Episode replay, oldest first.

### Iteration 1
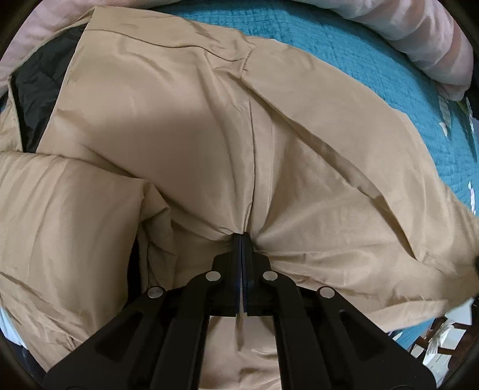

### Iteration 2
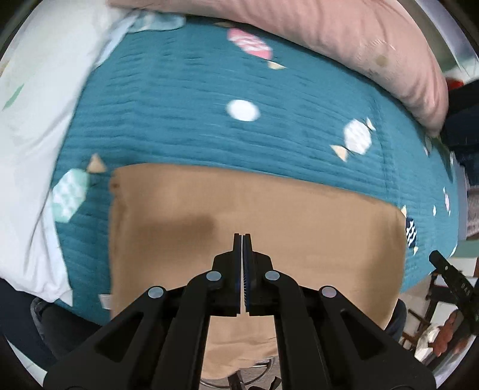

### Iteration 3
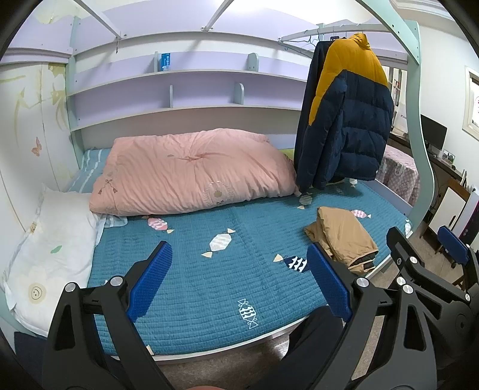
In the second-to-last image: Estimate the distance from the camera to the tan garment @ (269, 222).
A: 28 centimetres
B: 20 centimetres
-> B
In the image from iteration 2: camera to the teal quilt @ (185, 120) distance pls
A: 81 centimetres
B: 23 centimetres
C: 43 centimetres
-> B
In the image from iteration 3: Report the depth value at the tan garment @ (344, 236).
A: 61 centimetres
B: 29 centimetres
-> A
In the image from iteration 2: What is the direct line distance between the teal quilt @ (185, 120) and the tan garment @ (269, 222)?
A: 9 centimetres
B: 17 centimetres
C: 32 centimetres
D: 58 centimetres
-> B
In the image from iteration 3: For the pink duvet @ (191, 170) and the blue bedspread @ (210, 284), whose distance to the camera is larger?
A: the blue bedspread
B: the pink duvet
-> B
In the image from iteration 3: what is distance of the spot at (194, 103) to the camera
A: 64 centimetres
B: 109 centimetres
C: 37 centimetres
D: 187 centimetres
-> B
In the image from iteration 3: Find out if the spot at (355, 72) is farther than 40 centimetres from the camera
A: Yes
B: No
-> A
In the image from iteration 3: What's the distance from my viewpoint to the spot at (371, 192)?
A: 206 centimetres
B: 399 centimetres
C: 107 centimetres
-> C
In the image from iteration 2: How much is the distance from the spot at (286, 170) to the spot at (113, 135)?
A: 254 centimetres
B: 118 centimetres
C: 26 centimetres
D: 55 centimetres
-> C
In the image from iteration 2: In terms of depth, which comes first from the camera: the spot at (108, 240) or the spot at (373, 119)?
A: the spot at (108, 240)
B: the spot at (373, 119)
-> A
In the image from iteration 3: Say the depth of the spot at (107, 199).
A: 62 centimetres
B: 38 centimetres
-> A
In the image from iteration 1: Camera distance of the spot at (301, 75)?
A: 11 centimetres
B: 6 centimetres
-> A
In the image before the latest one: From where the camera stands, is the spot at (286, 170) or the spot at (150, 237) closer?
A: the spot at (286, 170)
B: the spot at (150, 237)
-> B
